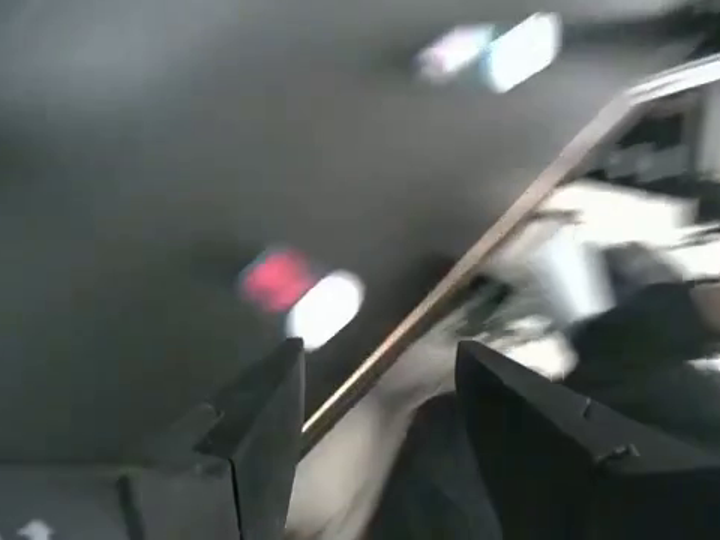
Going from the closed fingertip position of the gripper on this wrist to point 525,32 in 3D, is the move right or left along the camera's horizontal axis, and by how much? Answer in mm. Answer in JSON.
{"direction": "right", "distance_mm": 79}

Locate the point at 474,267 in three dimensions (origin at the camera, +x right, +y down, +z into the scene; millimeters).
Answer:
(91, -2, 394)

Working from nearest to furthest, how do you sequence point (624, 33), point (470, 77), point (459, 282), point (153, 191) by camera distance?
1. point (153, 191)
2. point (470, 77)
3. point (459, 282)
4. point (624, 33)

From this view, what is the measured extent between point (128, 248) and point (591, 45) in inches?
15.57

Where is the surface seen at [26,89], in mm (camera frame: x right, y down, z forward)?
(-123, -67, 173)

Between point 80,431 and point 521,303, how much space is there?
29.6 centimetres

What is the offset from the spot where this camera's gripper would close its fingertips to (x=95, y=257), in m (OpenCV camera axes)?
(-0.122, -0.026, 0.098)

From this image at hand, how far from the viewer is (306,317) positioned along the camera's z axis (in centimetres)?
22.0

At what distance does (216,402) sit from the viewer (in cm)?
7.3

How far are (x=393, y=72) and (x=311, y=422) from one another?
23.4 centimetres

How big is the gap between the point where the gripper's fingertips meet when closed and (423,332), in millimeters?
283

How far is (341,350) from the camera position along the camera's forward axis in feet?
1.094

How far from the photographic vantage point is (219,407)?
0.071 metres

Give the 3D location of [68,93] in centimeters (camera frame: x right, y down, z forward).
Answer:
(-11.3, -6.8, 18.2)

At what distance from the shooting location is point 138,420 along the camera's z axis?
0.248 meters

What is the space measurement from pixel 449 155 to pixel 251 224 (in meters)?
0.155

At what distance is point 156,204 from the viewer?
218 millimetres

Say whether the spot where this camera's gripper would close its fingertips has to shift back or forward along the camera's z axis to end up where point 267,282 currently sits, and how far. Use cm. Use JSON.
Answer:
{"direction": "forward", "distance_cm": 14.1}

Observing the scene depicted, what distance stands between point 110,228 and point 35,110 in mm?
54

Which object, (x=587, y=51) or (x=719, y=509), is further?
(x=587, y=51)

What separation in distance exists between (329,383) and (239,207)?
148 millimetres

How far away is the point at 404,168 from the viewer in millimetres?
314

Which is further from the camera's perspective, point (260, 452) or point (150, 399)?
point (150, 399)

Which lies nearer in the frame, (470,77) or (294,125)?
(294,125)

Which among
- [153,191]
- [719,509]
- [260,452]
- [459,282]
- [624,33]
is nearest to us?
[719,509]

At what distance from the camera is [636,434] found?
6.6 centimetres

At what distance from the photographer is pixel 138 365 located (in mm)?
238
